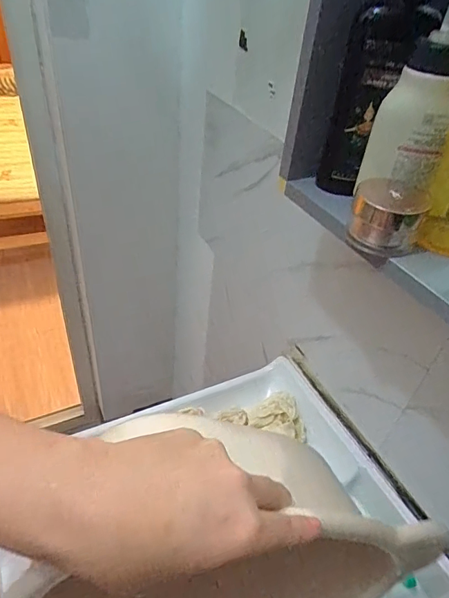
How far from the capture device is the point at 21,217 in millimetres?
2287

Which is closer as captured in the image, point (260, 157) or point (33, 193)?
point (260, 157)

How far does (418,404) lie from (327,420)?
0.603 ft

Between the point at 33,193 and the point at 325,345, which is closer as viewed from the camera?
the point at 325,345

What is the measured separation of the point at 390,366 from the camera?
0.531m

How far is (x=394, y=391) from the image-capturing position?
1.731 feet

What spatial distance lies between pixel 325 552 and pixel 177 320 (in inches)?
27.20

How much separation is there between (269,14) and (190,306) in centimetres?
62.0

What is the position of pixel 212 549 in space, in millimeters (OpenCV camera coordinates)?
(-6, 120, 202)

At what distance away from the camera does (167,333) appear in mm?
1083

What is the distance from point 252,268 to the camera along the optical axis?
3.235 feet

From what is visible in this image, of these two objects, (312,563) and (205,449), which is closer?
(205,449)

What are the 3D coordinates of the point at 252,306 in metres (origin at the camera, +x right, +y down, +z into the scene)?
(0.069, 0.018, 1.045)

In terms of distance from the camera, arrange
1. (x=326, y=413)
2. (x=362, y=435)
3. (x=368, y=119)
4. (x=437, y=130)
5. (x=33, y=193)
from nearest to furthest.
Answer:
(x=437, y=130) < (x=368, y=119) < (x=362, y=435) < (x=326, y=413) < (x=33, y=193)

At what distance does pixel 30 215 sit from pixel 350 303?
2.169 m

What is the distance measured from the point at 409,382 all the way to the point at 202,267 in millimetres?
568

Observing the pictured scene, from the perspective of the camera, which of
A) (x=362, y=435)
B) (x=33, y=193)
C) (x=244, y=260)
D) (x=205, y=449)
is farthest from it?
(x=33, y=193)

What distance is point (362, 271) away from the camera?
0.539m

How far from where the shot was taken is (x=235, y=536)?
0.205 metres

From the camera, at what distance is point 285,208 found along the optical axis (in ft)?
2.889

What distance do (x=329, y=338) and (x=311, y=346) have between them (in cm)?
5.1

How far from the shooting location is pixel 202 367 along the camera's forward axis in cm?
112.1

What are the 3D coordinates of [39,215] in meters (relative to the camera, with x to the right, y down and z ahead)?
(-1.010, -0.457, 2.306)
